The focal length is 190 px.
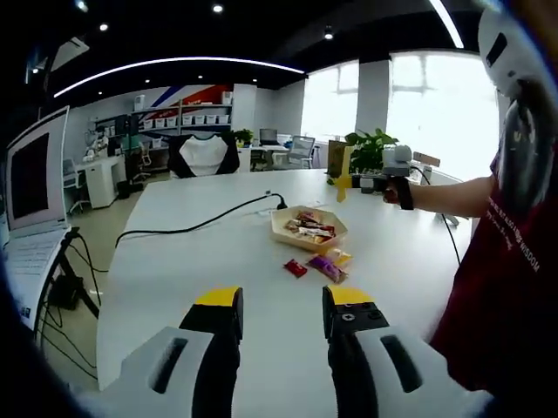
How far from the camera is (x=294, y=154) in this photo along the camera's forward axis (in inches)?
113.32

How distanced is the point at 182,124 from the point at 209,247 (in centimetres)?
466.6

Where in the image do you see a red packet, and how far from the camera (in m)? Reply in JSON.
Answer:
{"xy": [296, 266], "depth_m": 0.351}

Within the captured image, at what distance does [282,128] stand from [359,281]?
5007mm

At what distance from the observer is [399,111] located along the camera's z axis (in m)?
1.98

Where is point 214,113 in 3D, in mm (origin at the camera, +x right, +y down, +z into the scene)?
(-1835, -2463, 4153)

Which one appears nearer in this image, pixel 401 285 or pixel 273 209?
pixel 401 285

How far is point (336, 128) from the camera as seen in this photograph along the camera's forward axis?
3.15 metres

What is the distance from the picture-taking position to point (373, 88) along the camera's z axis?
2186 millimetres

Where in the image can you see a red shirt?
[500,270]

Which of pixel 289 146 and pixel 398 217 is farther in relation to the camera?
pixel 289 146

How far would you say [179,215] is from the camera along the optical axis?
20.48 inches

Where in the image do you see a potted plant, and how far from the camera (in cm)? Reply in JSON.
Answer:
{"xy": [370, 149], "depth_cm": 87.8}

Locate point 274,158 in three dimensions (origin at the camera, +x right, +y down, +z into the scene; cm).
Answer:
(-16.3, -76.5, 286.0)

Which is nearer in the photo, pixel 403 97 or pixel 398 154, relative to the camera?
pixel 398 154

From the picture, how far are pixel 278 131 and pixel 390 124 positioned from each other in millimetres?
3344

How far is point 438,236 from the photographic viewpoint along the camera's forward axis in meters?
0.50

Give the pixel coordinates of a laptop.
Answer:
(35, 187)

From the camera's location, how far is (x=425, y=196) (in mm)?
320

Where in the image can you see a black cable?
(205, 223)

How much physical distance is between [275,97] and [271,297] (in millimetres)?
5595

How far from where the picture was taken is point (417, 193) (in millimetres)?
333
